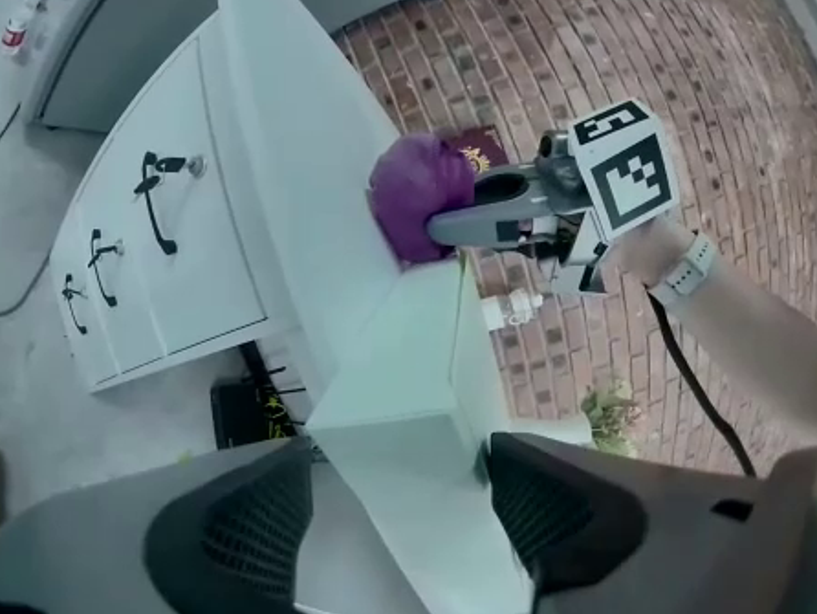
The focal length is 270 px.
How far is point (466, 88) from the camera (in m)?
0.593
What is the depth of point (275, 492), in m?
0.065
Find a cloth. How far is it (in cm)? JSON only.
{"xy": [414, 191], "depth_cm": 21.4}
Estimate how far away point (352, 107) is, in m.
0.293
